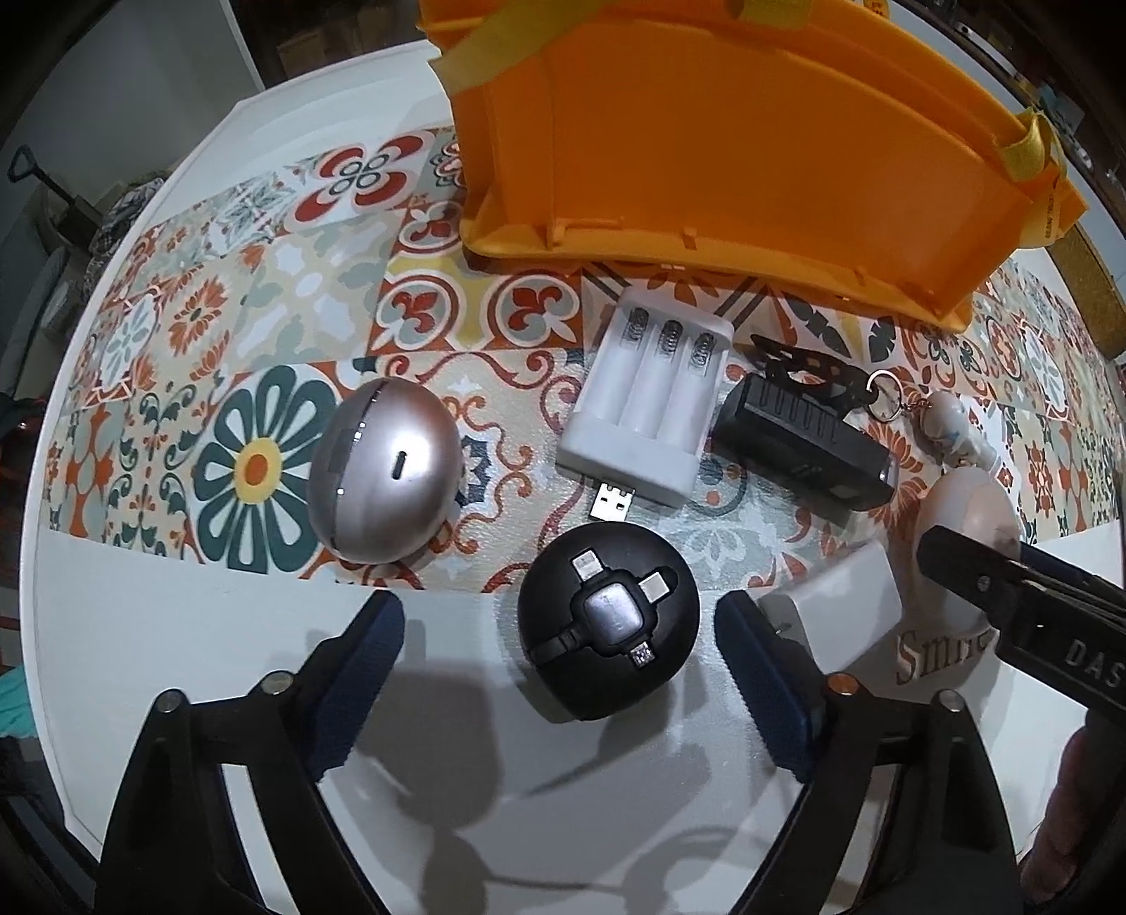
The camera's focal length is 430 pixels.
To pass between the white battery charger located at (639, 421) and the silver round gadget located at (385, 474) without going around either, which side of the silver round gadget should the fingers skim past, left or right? right
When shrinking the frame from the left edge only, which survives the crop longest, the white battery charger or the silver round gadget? the white battery charger
